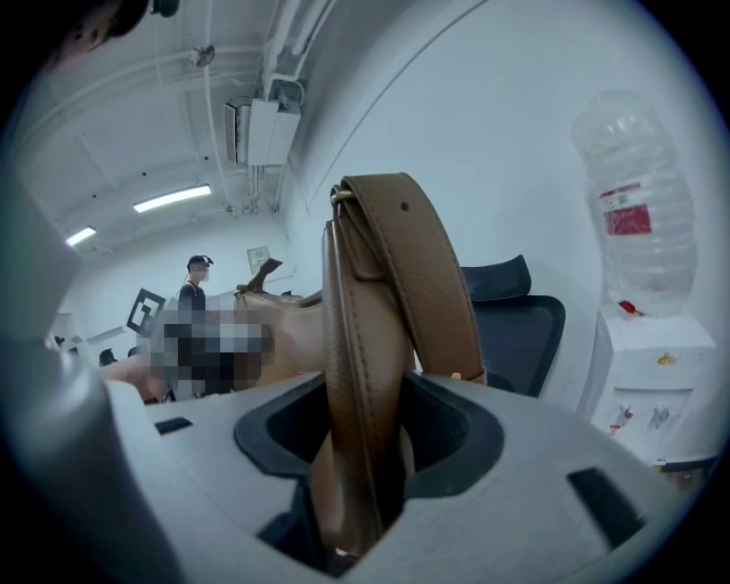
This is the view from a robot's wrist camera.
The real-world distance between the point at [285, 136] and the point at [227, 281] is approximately two hundred ninety-two centimetres.
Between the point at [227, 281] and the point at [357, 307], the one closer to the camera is the point at [357, 307].
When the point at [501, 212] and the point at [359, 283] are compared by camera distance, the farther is the point at [501, 212].
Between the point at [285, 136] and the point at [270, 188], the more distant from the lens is the point at [270, 188].
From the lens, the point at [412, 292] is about ten centimetres away.
